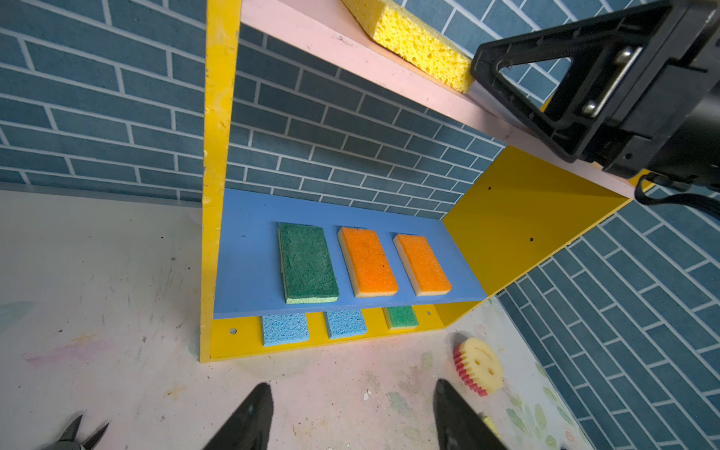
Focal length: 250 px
If this camera image were flipped horizontally once, which side of the light-blue sponges at [285, 329] would the low green sponge at [401, 317] be on: right or left? -> Left.
To slide the low green sponge at [401, 317] toward the light-blue sponges at [285, 329], which way do I push it, right or left, from the camera's view? -> Left.
